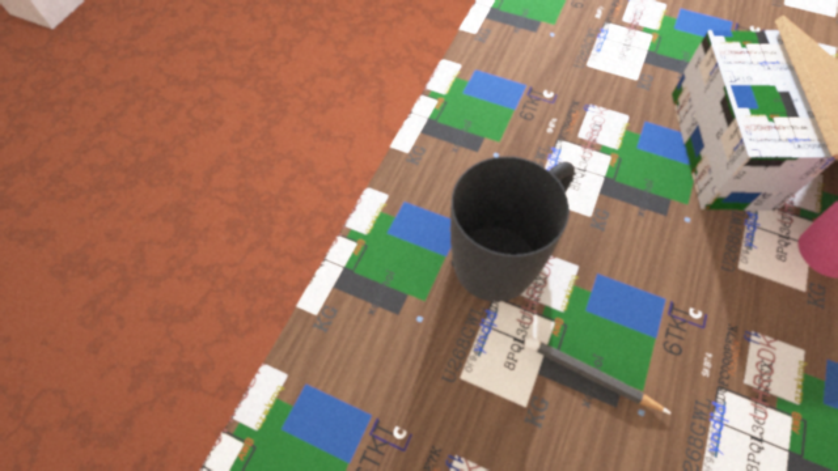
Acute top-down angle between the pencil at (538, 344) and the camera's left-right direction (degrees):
29
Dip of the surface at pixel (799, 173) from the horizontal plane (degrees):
90
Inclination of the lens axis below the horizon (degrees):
62
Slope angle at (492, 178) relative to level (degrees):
89
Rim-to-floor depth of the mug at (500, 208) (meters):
0.083
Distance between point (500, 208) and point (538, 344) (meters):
0.101
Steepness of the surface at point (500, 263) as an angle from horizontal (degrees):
90
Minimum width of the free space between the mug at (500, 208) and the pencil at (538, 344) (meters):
0.029
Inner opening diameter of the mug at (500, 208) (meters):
0.070
